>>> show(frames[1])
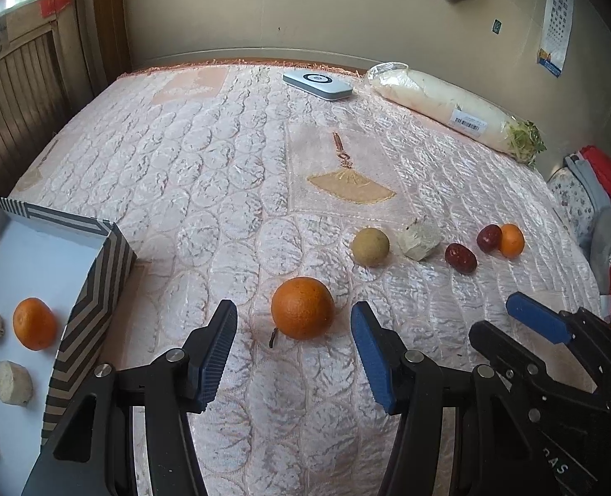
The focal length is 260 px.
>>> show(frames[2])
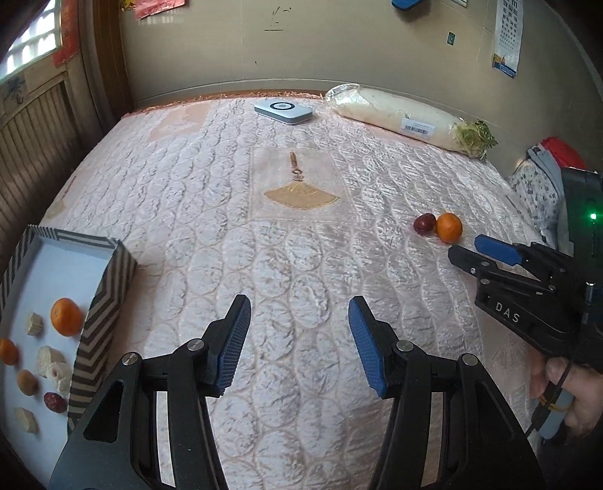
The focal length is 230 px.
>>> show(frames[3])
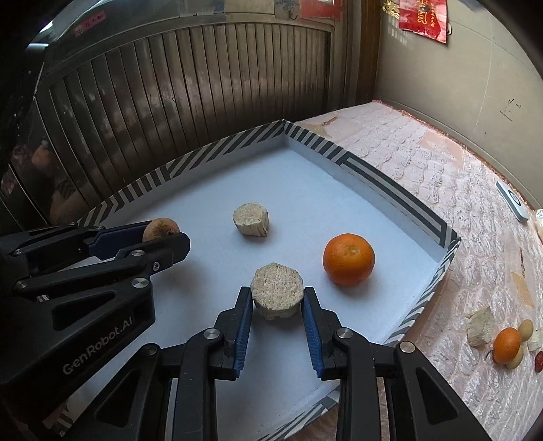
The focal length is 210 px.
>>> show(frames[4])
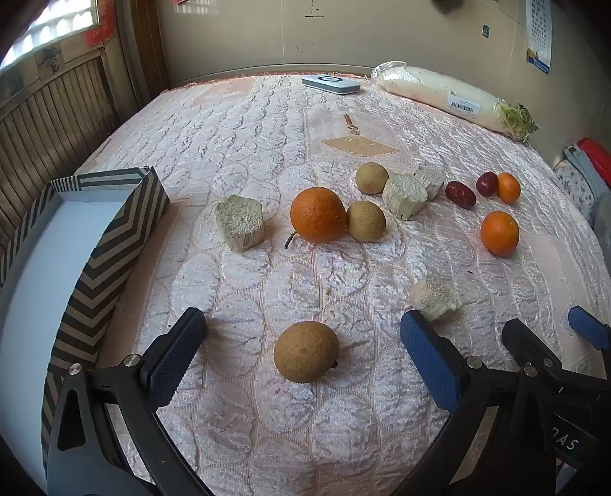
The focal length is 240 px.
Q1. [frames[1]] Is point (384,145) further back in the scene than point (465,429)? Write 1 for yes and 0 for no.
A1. 1

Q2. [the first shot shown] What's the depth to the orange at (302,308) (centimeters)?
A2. 11.5cm

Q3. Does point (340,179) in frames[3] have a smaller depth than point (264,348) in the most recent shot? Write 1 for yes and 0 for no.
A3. 0

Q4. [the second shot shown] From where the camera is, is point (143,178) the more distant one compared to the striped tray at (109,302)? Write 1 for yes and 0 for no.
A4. 1

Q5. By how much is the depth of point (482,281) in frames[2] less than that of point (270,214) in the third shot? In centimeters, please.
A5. 5.7cm

